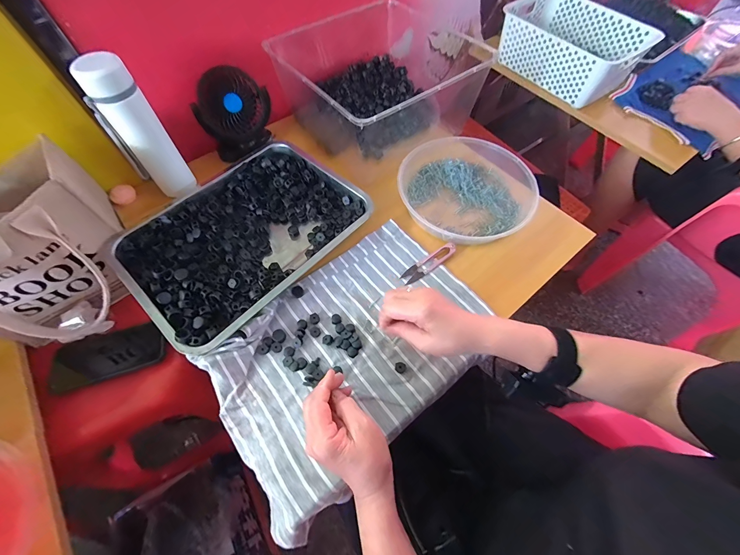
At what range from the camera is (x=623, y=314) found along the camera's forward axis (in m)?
1.022

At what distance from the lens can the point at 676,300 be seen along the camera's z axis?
3.415 ft

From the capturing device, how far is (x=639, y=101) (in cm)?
73.5

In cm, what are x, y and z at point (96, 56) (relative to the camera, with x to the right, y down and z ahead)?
(-34.2, -27.7, 39.4)

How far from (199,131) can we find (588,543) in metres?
0.727

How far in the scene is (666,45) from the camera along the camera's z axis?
82.6 centimetres

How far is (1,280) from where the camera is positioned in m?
0.399

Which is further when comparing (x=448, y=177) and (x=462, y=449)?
(x=448, y=177)

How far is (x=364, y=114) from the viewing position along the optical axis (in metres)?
0.633

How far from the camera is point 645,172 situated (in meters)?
0.731

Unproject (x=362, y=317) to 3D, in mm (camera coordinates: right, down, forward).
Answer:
(-11, 57, 447)

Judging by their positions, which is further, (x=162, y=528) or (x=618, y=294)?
(x=618, y=294)

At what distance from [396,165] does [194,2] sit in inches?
15.29

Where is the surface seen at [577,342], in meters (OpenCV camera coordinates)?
(0.226, 0.071, 0.344)

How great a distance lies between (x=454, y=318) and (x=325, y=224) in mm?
266

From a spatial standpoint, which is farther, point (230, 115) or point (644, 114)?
point (644, 114)

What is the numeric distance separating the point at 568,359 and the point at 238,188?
1.776 feet

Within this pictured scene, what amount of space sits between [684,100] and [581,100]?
208 mm

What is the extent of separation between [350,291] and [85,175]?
0.450m

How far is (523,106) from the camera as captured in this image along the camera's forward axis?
1.321 meters

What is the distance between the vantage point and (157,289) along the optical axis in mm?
435

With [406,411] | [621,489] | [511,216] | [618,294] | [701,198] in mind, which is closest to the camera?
[621,489]

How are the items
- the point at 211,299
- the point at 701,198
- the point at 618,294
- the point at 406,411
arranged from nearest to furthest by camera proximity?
the point at 406,411, the point at 211,299, the point at 701,198, the point at 618,294
